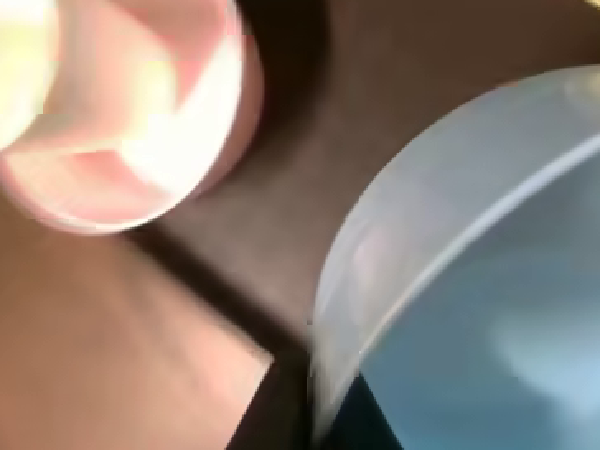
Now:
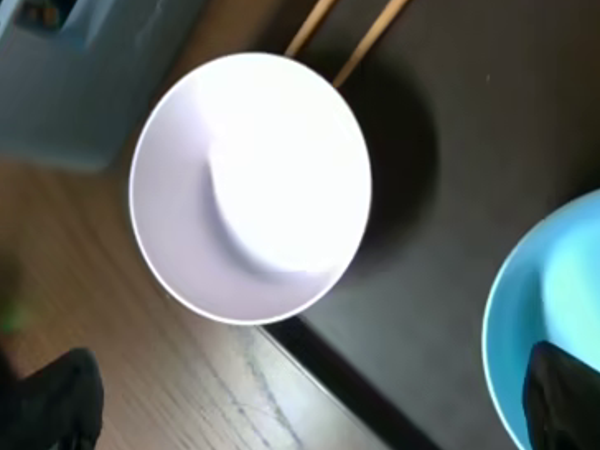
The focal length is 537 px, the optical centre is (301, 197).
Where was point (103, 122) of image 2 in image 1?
out of view
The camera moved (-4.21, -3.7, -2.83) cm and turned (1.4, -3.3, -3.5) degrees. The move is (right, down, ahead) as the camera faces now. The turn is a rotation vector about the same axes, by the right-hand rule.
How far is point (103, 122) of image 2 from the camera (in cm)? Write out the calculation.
Same point in image 1: out of view, so can't triangulate
Depth ≈ 29.6 cm
